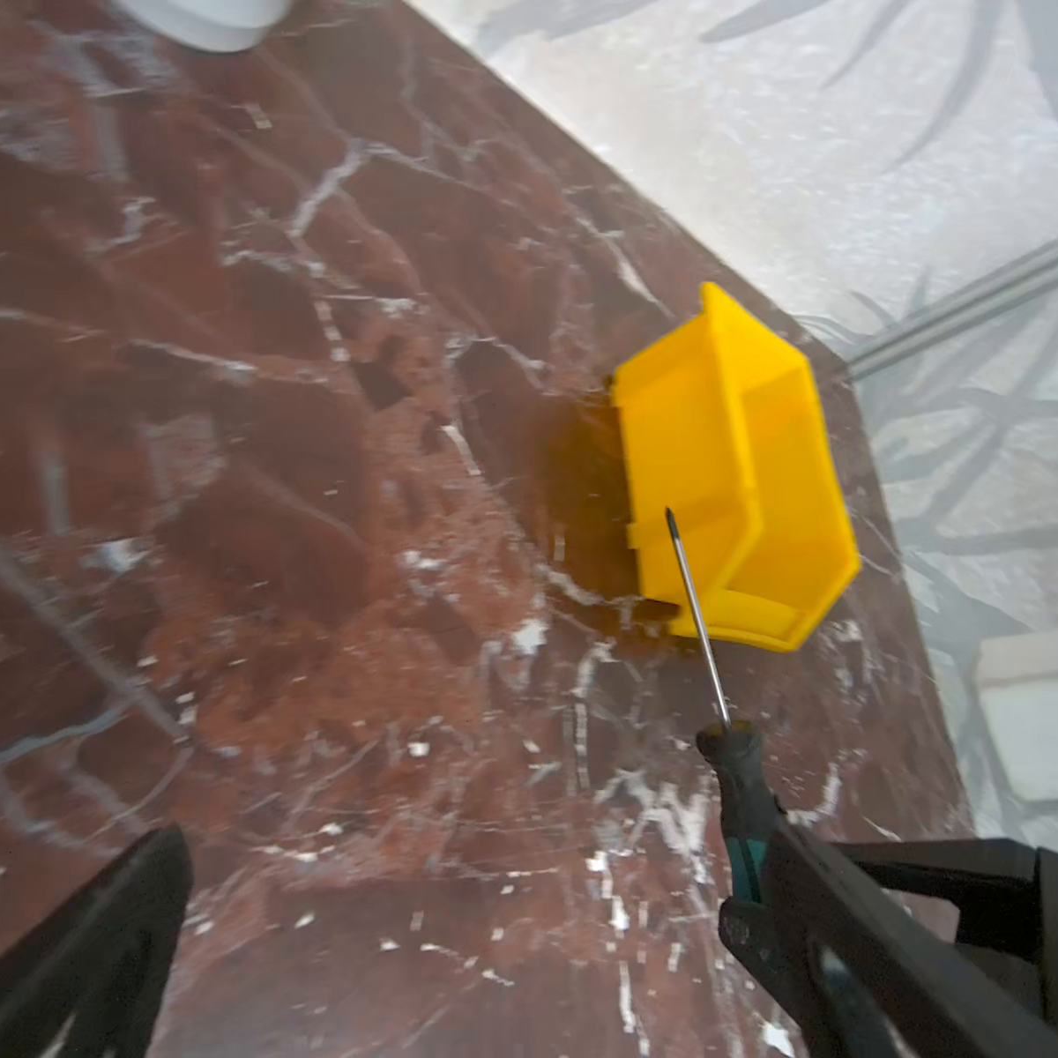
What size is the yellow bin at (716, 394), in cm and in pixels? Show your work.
Actual span ≈ 18.8 cm
Opposite edges: (687, 322), (769, 649)
Apparent span = sqrt((769 - 687)^2 + (649 - 322)^2) = 337 px
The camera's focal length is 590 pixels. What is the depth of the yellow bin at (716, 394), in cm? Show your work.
Depth = focal length * actual span / apparent span = 590 * 18.8 / 337 = 32.9 cm
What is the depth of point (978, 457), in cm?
66.8
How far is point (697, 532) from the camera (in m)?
0.314
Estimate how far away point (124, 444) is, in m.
0.196
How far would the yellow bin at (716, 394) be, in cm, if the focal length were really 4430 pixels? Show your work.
Depth = focal length * actual span / apparent span = 4430 * 18.8 / 337 = 247.1 cm
